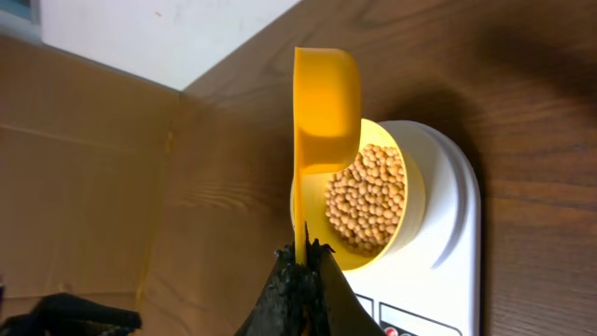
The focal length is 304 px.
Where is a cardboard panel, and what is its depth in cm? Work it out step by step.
Pixel: (84, 177)
Opposite edges: (70, 288), (89, 62)
Apparent span = √((89 − 70)² + (288 − 62)²) = 227 px
Real span ≈ 59.2 cm
Depth = focal length × real span / apparent span = 304 × 59.2 / 227 = 79.3 cm
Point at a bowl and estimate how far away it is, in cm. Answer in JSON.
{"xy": [413, 202], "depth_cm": 20.1}
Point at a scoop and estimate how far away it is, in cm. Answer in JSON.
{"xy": [326, 103], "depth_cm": 11.3}
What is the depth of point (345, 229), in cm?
26.4
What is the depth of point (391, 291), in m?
0.251
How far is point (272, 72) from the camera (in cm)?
52.2
